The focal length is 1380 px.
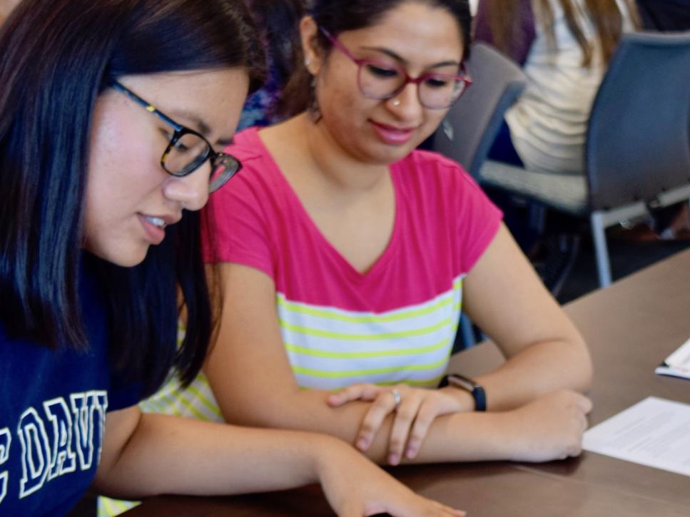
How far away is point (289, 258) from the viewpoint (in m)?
1.74

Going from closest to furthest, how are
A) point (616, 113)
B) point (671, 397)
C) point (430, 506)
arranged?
point (430, 506), point (671, 397), point (616, 113)

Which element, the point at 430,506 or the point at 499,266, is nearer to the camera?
the point at 430,506

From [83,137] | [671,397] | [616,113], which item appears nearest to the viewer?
[83,137]

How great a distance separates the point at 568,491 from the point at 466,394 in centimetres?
22

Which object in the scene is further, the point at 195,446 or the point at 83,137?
the point at 195,446

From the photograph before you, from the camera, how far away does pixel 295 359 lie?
5.76 ft

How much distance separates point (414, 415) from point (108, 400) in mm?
331

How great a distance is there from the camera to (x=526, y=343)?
180 cm

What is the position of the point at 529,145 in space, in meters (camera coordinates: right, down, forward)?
(0.48, -0.29, 3.54)

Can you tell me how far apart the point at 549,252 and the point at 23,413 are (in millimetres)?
3028

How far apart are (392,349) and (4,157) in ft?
2.55

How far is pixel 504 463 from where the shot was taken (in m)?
1.50

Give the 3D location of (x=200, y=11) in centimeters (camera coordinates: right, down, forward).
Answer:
(-12, -20, 113)

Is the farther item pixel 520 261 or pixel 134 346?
pixel 520 261

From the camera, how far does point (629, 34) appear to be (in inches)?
123

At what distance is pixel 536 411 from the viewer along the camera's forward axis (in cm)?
151

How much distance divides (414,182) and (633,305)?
39 centimetres

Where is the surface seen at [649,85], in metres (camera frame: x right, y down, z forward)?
(0.73, -0.42, 3.29)

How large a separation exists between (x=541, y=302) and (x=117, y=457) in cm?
65

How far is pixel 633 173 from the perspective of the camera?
3.39 m

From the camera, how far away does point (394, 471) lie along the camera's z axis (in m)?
1.50

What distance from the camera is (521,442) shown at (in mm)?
1485
